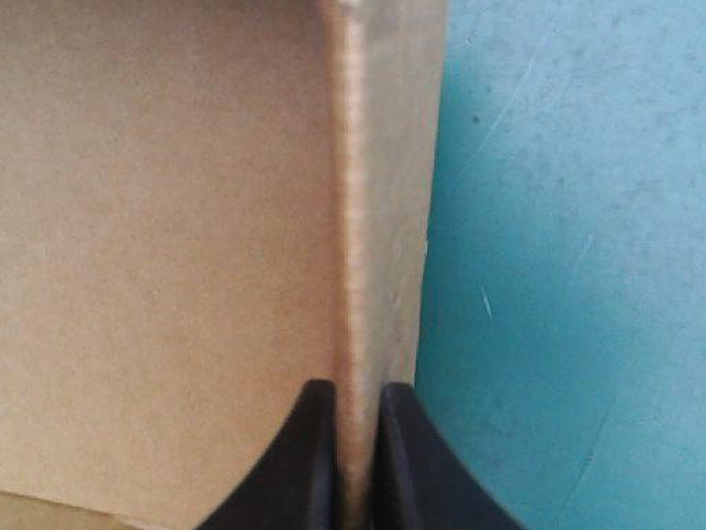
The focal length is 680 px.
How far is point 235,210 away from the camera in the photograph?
206mm

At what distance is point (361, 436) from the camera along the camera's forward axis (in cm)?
10.2

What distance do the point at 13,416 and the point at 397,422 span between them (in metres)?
0.186

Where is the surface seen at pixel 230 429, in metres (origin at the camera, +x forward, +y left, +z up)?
(0.220, 0.039, -0.052)

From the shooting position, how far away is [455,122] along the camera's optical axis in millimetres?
211

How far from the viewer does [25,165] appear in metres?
0.217

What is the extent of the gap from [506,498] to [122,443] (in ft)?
0.413

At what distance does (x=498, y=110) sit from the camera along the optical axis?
208 mm

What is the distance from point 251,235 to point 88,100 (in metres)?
0.065

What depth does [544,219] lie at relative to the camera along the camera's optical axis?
20.7 cm

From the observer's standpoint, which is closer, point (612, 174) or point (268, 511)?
point (268, 511)

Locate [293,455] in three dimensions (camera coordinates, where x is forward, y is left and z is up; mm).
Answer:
(92, 8, -25)

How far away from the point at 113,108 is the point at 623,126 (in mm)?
151

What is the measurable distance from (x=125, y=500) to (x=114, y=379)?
4.3cm

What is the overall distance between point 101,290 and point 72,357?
0.026 metres

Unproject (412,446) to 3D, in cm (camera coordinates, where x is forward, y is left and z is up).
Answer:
(9.5, -0.8, -2.5)

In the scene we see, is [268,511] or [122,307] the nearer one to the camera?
[268,511]

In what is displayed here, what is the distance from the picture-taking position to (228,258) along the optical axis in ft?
0.686

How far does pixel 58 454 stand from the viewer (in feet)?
0.778

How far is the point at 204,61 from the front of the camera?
198 millimetres

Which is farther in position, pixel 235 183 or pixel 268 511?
pixel 235 183
